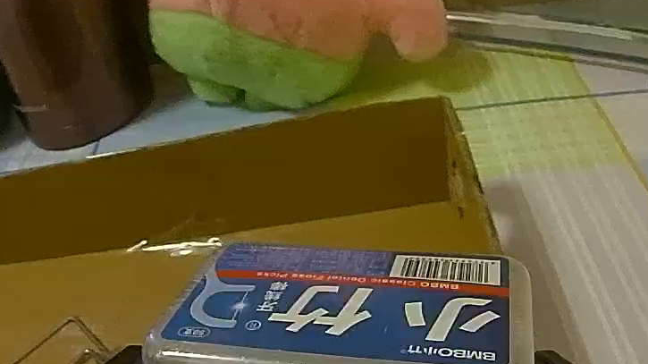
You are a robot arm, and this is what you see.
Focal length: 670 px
Question: wondering how long the blue label is
A: 32 mm
B: 63 mm
C: 16 mm
D: 126 mm
Answer: B: 63 mm

Question: How much distance separates the camera from the blue label?
A: 62 mm
B: 116 mm
C: 217 mm
D: 33 mm
Answer: B: 116 mm

